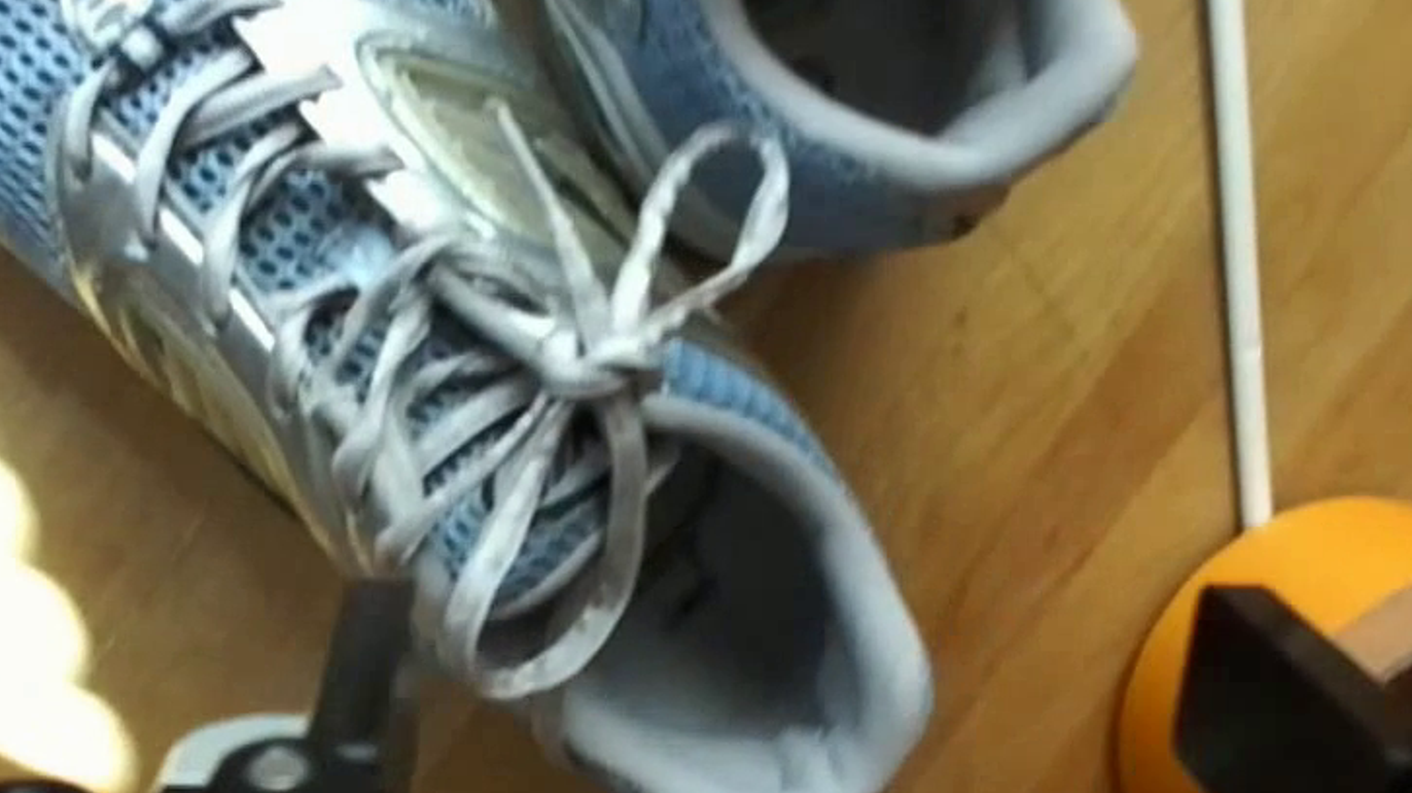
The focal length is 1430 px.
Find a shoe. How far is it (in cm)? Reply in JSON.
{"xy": [137, 0], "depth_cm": 23.7}
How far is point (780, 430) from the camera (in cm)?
24.9
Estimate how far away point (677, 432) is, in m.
0.23
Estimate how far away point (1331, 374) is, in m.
0.37
